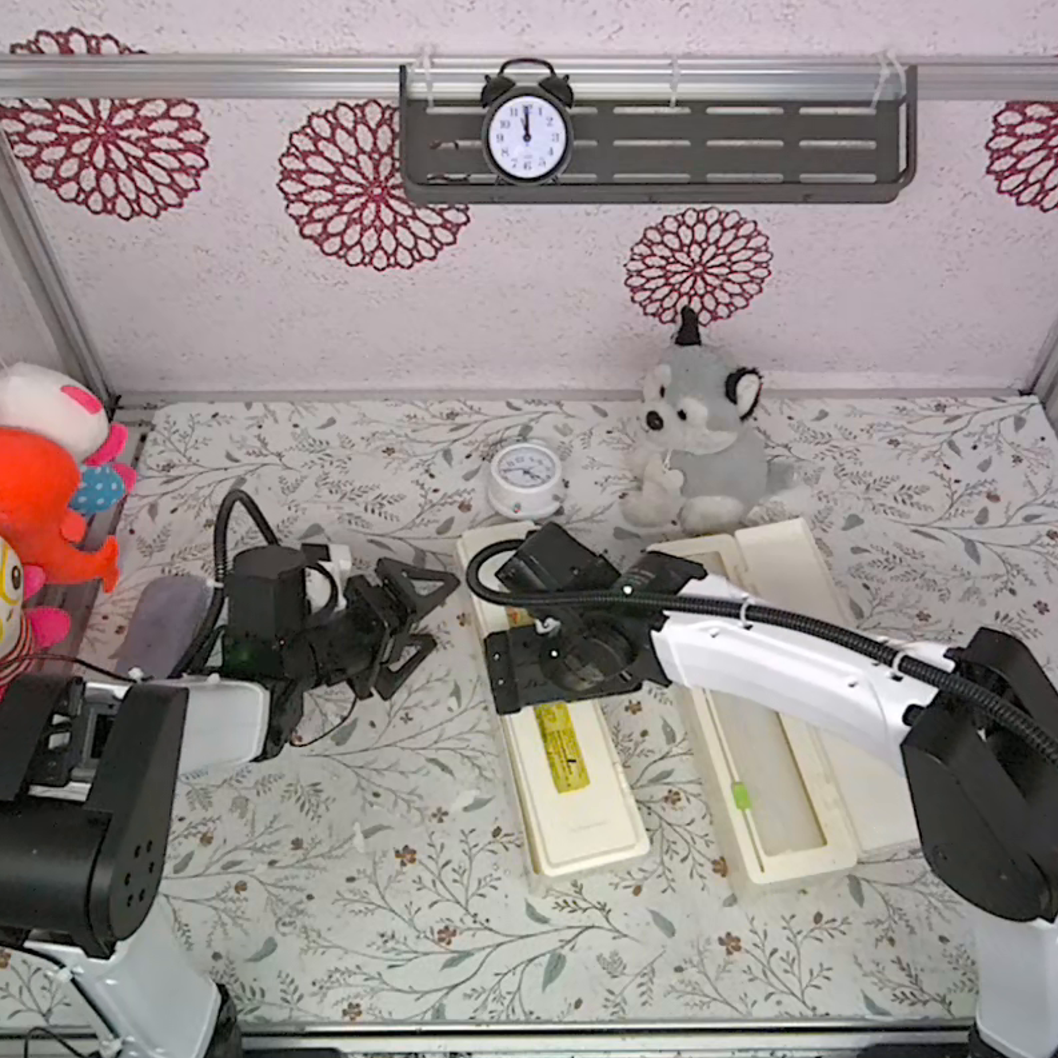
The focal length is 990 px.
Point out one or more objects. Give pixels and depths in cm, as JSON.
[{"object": "red plush toy", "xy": [20, 482], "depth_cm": 89.0}, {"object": "white pink plush top", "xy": [47, 402], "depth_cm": 96.5}, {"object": "black alarm clock", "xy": [524, 122], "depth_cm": 91.1}]
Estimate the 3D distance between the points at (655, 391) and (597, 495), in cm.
18.7
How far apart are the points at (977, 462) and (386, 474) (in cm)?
70.2
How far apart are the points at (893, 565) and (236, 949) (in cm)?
75.5
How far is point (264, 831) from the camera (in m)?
0.90
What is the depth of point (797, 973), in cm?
82.1
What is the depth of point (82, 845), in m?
0.48
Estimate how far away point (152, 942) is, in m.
0.57
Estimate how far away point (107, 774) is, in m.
0.50
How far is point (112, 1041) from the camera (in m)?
0.61
